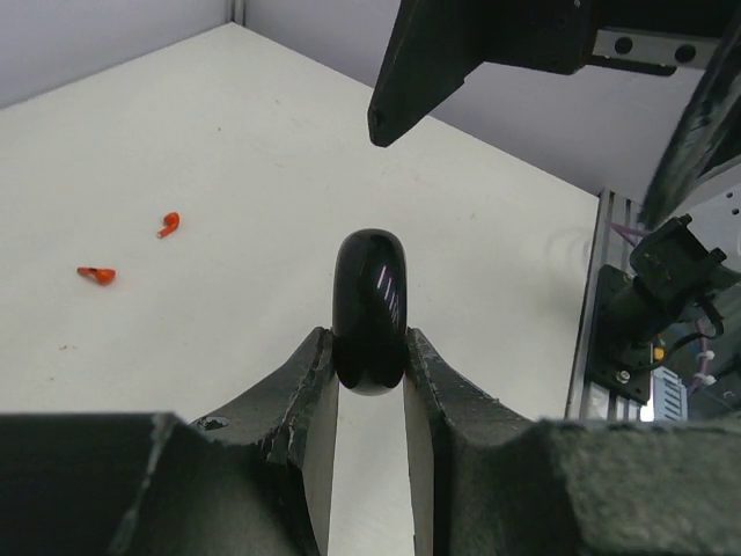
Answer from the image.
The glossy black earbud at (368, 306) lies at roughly 12.1 cm from the camera.
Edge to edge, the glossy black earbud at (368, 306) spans 2.0 cm.
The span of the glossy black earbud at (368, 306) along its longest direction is 4.7 cm.
